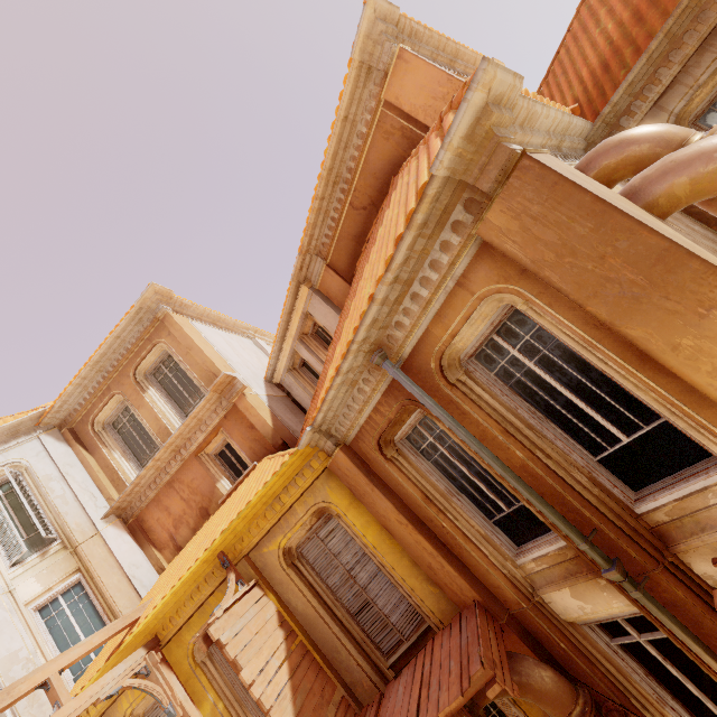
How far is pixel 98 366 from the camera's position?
11.6 meters

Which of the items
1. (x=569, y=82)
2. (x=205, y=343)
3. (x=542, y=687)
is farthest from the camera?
(x=205, y=343)

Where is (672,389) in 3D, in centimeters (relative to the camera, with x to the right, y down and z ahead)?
(295, 29, 337)

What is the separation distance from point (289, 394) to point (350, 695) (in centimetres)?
871

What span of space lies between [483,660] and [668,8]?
10059 millimetres

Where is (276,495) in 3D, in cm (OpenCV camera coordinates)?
(-169, 282, 736)

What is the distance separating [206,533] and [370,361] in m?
6.48

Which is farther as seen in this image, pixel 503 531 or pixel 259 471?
pixel 259 471

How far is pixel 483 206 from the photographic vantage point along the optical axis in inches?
146

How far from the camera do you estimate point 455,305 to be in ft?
14.5

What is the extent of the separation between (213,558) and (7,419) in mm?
9605

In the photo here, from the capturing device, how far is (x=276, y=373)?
12711 mm

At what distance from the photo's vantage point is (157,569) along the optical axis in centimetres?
1040

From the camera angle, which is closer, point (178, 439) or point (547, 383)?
point (547, 383)

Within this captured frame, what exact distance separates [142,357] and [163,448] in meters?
3.17

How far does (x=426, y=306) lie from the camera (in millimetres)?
4641

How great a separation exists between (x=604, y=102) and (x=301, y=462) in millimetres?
9210

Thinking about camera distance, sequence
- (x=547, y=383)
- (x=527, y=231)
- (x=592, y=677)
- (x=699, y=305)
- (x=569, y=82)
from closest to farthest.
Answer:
(x=699, y=305), (x=527, y=231), (x=547, y=383), (x=592, y=677), (x=569, y=82)

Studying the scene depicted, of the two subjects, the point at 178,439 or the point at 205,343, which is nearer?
the point at 178,439

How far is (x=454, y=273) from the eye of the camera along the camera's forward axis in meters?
4.25

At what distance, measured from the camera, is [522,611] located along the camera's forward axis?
18.8 ft

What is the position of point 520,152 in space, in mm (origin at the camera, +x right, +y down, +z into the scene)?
(1516, -1925, 3357)

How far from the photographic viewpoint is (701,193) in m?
3.21
